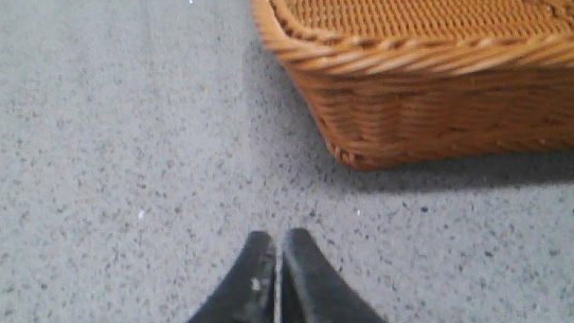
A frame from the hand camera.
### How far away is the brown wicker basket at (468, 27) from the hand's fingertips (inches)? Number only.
11.0

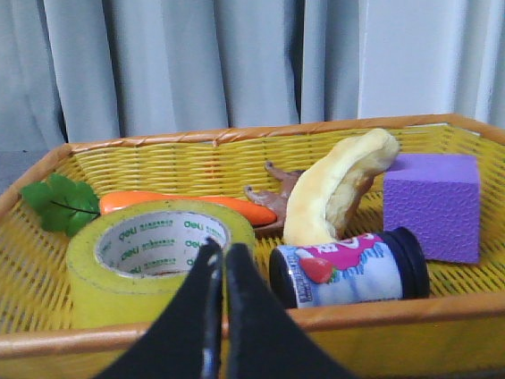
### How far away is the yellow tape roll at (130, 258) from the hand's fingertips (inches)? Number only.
7.7

